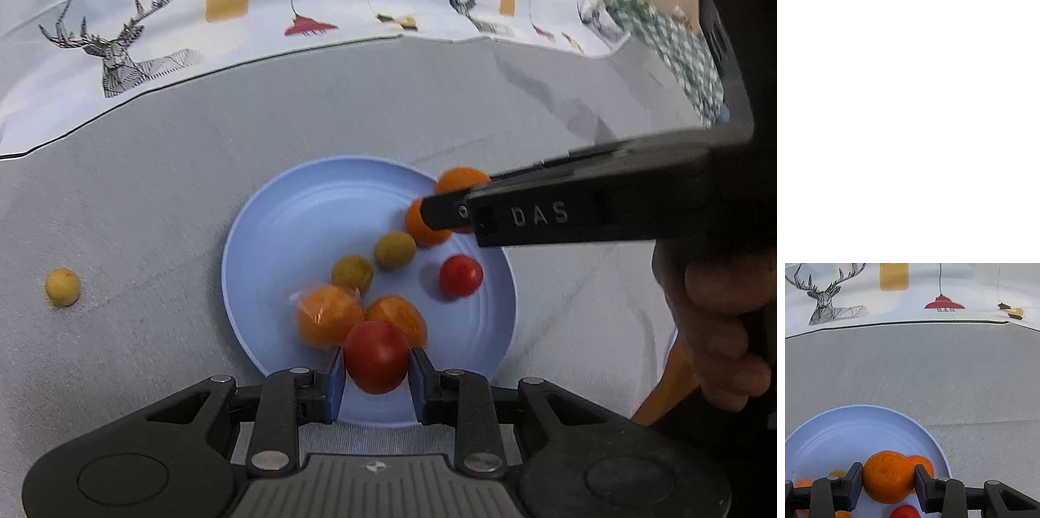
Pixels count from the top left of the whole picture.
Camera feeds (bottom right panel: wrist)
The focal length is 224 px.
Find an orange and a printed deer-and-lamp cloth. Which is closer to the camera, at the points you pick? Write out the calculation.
Orange: pixel (888, 476), depth ≈ 12.9 cm
Printed deer-and-lamp cloth: pixel (891, 285), depth ≈ 42.1 cm
Comparison: 12.9 < 42.1
Closer to the camera: orange
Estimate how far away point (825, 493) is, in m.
0.083
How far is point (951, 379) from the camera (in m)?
0.304
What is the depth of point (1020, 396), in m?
0.278
